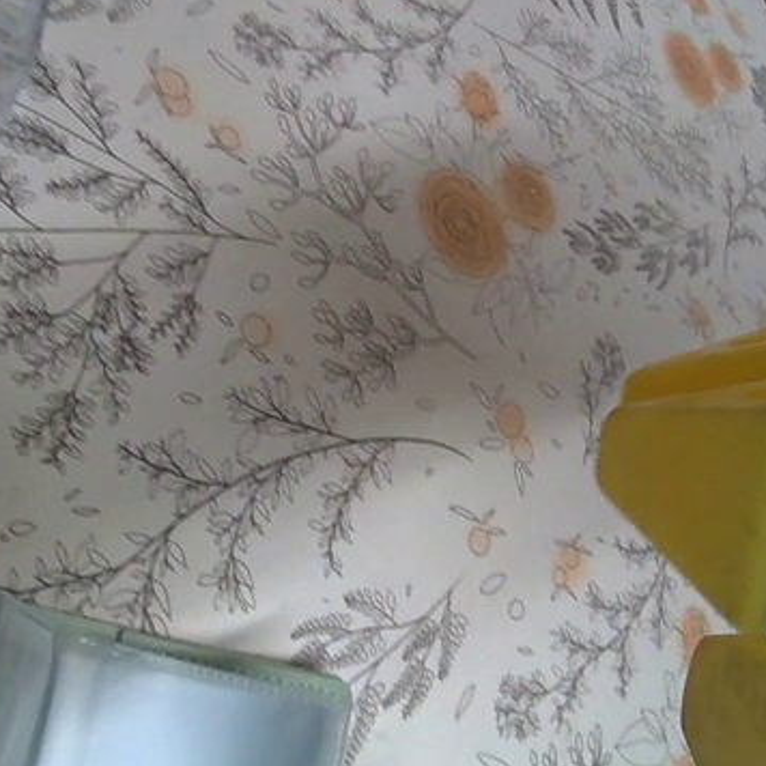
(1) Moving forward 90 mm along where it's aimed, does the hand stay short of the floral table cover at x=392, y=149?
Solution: Yes.
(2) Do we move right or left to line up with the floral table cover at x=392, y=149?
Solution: Right.
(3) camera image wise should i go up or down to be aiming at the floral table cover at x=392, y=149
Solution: Up.
